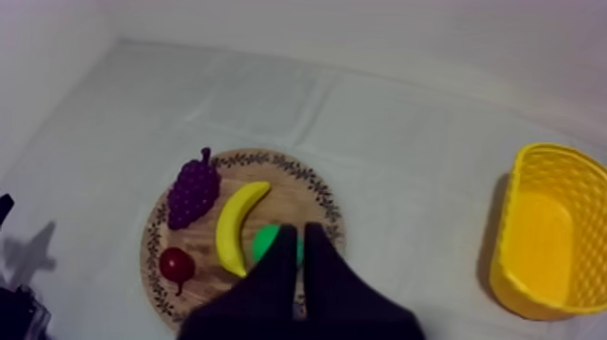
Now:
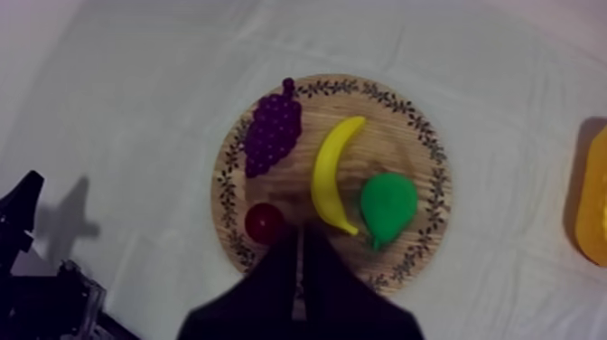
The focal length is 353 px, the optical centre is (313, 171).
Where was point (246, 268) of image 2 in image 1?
[158, 303]
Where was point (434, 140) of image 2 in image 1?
[331, 201]
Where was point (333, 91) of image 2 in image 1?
[248, 162]
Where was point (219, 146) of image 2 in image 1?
[153, 204]
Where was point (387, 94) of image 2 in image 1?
[292, 163]
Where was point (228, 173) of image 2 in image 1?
[156, 225]
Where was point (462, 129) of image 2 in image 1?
[361, 192]
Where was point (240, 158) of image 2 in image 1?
[167, 213]
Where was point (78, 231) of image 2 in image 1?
[39, 265]
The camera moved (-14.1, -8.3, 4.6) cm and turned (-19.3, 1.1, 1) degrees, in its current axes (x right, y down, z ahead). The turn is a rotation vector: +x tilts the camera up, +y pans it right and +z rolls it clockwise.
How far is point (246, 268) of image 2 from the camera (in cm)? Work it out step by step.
Same point in image 1: (158, 303)
Lens distortion: too large to triangulate
Depth by eye ≈ 42.0 cm
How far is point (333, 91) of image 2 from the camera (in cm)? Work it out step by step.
Same point in image 1: (248, 162)
Lens distortion: small
Corrected for the turn = (248, 162) rotated by (19.3, -1.1, -1) degrees = (235, 38)
Parallax in x = 235 − 333 = -98 px
Pixels from centre = 235 − 313 = -78 px
Depth = (focal length × move right − pixels from centre × move ahead) / parallax = (353 × (-14.1) − (-78) × 4.6) / (-98) = (-4977.3 − (-358.8)) / (-98) = -4618.5 / (-98) = 47.1 cm
